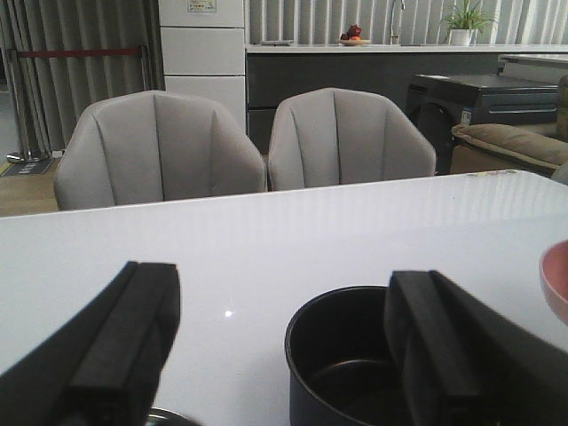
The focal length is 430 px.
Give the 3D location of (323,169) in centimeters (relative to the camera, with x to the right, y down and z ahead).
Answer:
(11.1, -6.7, 124.1)

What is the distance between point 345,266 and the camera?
25.22 inches

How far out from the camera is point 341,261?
65.4cm

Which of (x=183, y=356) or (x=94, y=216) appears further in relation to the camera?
(x=94, y=216)

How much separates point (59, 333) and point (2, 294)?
1.950 ft

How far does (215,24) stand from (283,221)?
2.539m

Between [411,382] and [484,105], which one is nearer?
[411,382]

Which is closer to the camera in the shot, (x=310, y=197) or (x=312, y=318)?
(x=312, y=318)

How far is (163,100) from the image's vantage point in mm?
1131

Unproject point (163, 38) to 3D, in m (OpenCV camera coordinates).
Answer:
(-0.816, -1.044, 2.955)

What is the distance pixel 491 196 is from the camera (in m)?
0.915

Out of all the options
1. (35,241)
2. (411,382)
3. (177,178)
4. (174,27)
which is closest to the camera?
(411,382)

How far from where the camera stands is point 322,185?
4.088 feet

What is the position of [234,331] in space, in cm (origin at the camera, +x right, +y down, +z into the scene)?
(-5.7, 15.8, 49.9)

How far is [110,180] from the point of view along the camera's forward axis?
1.054 m

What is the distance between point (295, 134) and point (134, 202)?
1.500ft

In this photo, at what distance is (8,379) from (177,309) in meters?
0.039

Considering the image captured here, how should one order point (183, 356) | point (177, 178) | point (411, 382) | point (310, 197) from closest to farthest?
point (411, 382)
point (183, 356)
point (310, 197)
point (177, 178)

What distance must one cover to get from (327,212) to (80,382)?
2.508 ft

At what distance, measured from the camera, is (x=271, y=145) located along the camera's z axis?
1.146m

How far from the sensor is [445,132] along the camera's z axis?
208.3 centimetres

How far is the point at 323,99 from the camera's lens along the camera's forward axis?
125.8 centimetres

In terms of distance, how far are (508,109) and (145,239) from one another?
1.826 metres
